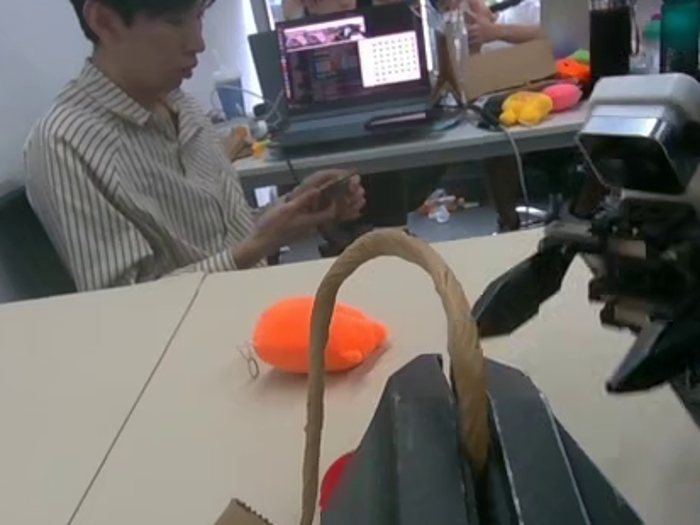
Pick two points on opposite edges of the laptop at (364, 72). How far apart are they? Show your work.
Physical size ≈ 29.2 cm
Edge pixels: (284, 84), (426, 64)
Size in pixels = √((426 − 284)² + (84 − 64)²) = 143 px
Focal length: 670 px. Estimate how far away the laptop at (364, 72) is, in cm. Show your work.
Depth = focal length × physical size / size in pixels = 670 × 29.2 / 143 = 136.8 cm
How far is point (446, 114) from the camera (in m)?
1.26
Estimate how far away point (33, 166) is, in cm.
88.4
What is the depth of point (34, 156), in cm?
88.0
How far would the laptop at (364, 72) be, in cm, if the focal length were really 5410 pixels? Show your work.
Depth = focal length × physical size / size in pixels = 5410 × 29.2 / 143 = 1104.7 cm
